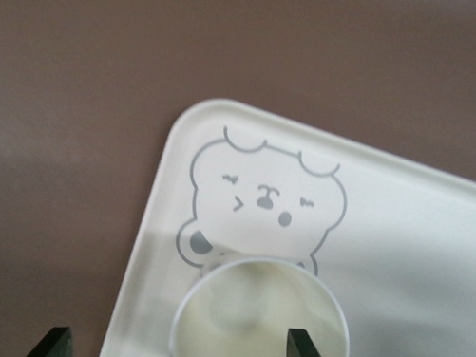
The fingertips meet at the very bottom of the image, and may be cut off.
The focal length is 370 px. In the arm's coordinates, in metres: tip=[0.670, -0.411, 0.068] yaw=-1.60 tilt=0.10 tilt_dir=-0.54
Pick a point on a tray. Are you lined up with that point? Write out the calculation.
Tray: at (401, 234)
Where the gripper would land: (180, 323)
Error right in the picture ≈ 0.145 m
Error up in the picture ≈ 0.044 m
Picture right, in the arm's axes = (cos(yaw), sin(yaw)) = (cos(-1.60), sin(-1.60)) = (-0.029, -1.000)
Picture up, in the arm's axes = (-sin(yaw), cos(yaw)) = (1.000, -0.029)
Move = error right × picture right + error up × picture up = 0.145 × (-0.029, -1.000) + 0.044 × (1.000, -0.029) = (0.040, -0.146) m
New position = tip + move = (0.670, -0.411) + (0.040, -0.146) = (0.710, -0.557) m
Length of the move = √(0.040² + (-0.146)²) = 0.151 m
Lined up (within 0.02 m)? 0.151 ≥ 0.02, so no
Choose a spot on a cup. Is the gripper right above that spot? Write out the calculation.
Cup: at (234, 317)
Where the gripper would land: (180, 323)
Error right in the picture ≈ 0.033 m
Error up in the picture ≈ -0.005 m
Picture right, in the arm's axes = (cos(yaw), sin(yaw)) = (cos(-1.60), sin(-1.60)) = (-0.029, -1.000)
Picture up, in the arm's axes = (-sin(yaw), cos(yaw)) = (1.000, -0.029)
Move = error right × picture right + error up × picture up = 0.033 × (-0.029, -1.000) + (-0.005) × (1.000, -0.029) = (-0.006, -0.033) m
New position = tip + move = (0.670, -0.411) + (-0.006, -0.033) = (0.664, -0.444) m
Length of the move = √((-0.006)² + (-0.033)²) = 0.034 m
Lined up (within 0.02 m)? 0.034 ≥ 0.02, so no
